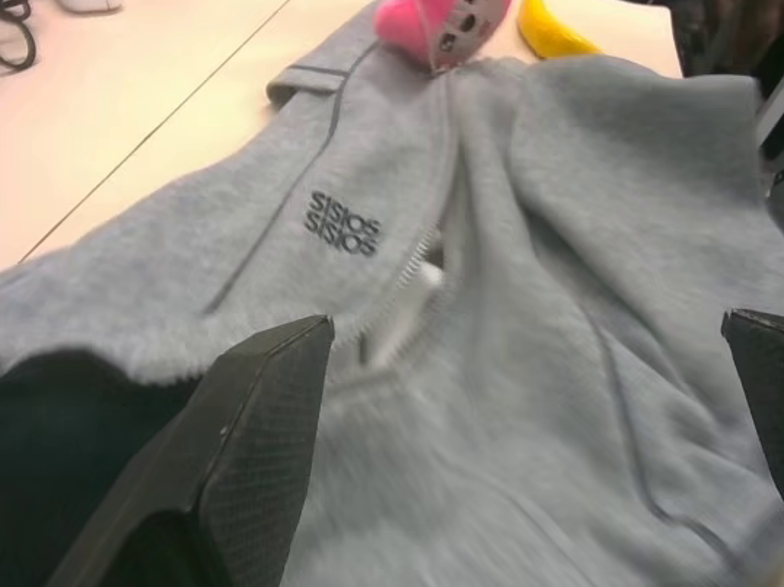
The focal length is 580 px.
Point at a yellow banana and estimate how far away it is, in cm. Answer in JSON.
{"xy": [550, 38], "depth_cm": 48.8}
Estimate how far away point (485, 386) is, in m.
0.224
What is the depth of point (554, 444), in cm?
21.2
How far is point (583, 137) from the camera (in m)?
0.321
